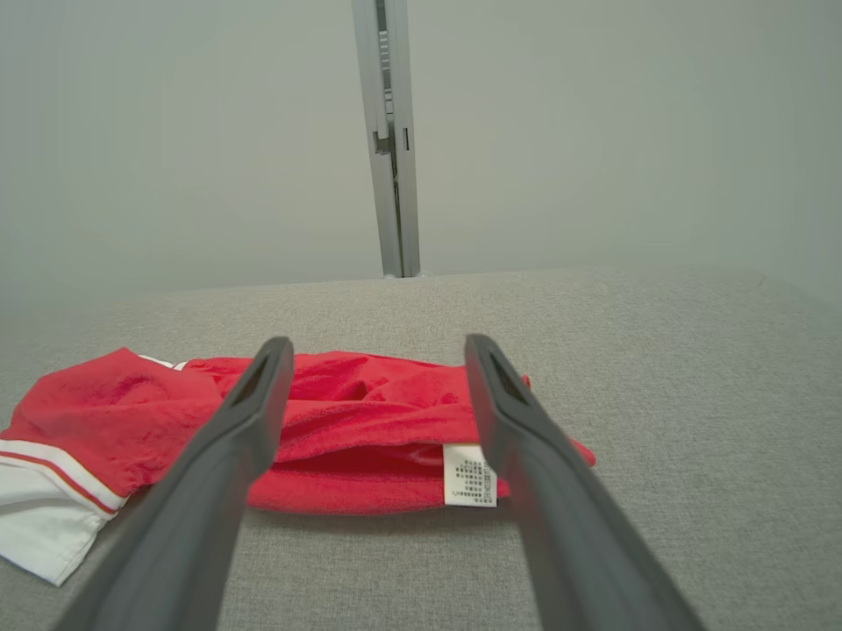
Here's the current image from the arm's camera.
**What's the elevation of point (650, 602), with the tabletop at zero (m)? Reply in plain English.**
It's 0.170 m up.

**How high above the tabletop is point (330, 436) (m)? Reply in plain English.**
It's 0.051 m up.

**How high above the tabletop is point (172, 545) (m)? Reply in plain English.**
It's 0.175 m up.

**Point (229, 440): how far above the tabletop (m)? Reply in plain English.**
Its height is 0.173 m.

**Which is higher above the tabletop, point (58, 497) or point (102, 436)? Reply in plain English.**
Point (102, 436) is higher.

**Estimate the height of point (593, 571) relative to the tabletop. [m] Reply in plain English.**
It's 0.169 m up.

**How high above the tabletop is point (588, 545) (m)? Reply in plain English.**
It's 0.168 m up.

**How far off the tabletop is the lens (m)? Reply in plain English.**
The camera is at 0.230 m.

